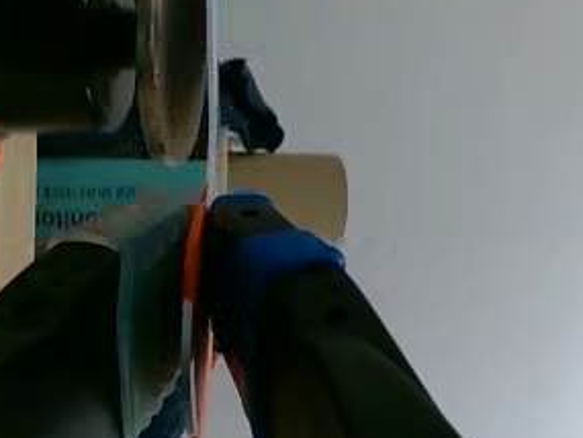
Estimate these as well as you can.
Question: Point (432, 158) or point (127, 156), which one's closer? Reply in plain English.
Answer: That would be point (127, 156).

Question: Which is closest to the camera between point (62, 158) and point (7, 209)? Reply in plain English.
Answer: The closer one is point (7, 209).

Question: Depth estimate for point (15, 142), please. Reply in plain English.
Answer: Roughly 472 millimetres.

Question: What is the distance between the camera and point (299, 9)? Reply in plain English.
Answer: It's 1038 millimetres away.

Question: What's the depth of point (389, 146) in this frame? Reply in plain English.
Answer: About 1166 millimetres from the camera.

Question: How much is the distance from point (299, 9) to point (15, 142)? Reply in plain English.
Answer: approx 635 millimetres

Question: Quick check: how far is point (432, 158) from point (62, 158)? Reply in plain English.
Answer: Estimated: 706 millimetres.

